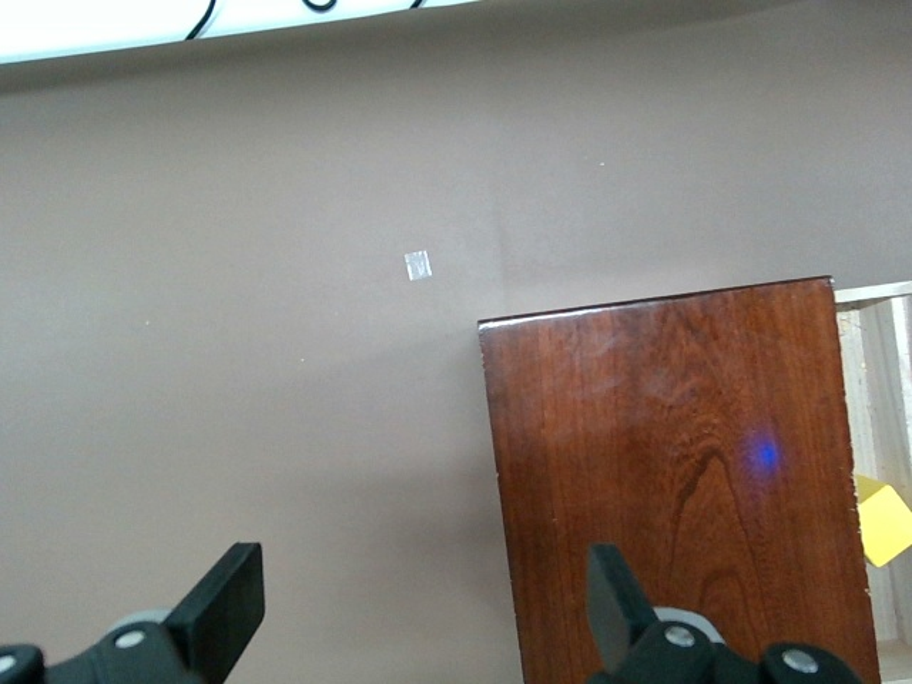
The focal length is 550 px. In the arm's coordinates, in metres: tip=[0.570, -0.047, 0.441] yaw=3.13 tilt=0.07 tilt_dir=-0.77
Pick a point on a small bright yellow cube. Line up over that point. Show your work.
Small bright yellow cube: at (885, 513)
Where the gripper would land: (471, 387)
Gap right in the picture ≈ 0.330 m
Gap up in the picture ≈ -0.085 m
Picture right, in the arm's axes = (cos(yaw), sin(yaw)) = (cos(3.13), sin(3.13)) = (-1.000, 0.012)
Picture up, in the arm's axes = (-sin(yaw), cos(yaw)) = (-0.012, -1.000)
Move = gap right · picture right + gap up · picture up = 0.330 · (-1.000, 0.012) + (-0.085) · (-0.012, -1.000) = (-0.329, 0.089) m
Target = tip + move = (0.570, -0.047) + (-0.329, 0.089) = (0.241, 0.042) m
Length of the move = √((-0.329)² + 0.089²) = 0.341 m
Already lined up (within 0.02 m)? 0.341 ≥ 0.02, so no
